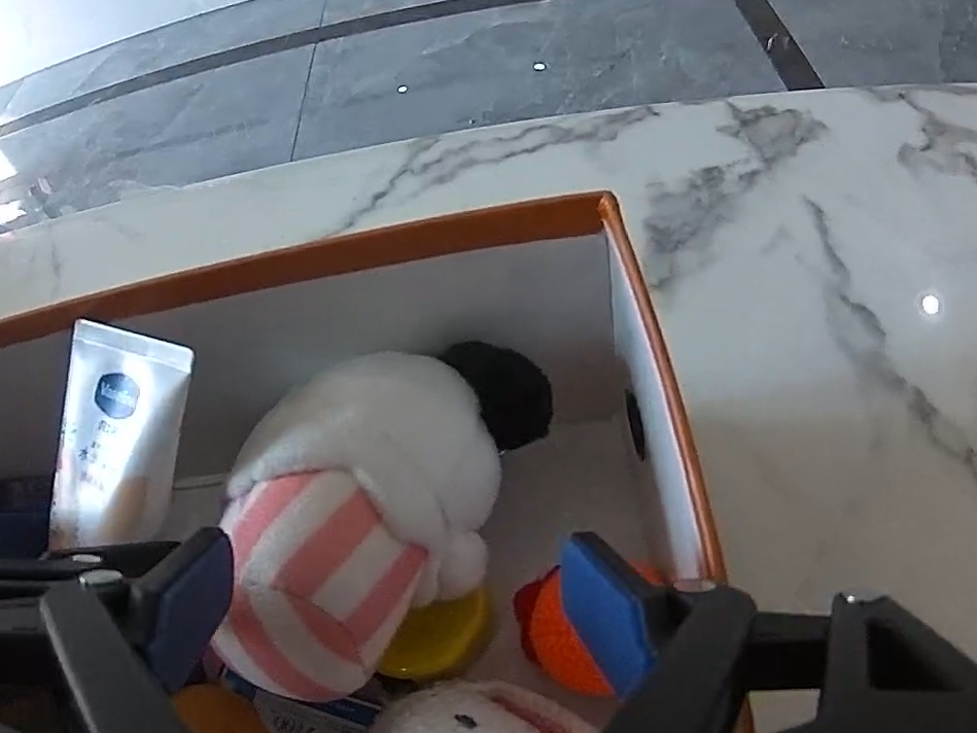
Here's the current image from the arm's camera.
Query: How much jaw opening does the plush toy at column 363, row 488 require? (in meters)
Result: 0.075 metres
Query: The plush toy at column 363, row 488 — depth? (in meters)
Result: 0.192 metres
